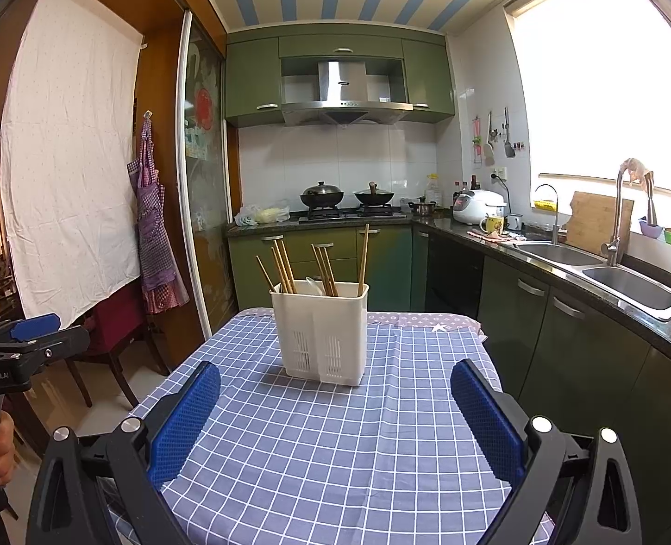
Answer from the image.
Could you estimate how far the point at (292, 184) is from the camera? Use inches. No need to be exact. about 90 in
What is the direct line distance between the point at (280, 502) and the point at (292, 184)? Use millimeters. about 2290 mm
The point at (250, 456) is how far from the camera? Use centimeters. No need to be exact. about 30 cm
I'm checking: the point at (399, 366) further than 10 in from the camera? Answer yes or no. yes
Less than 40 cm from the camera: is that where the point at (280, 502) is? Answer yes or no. yes
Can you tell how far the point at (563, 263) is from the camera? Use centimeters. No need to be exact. about 84 cm
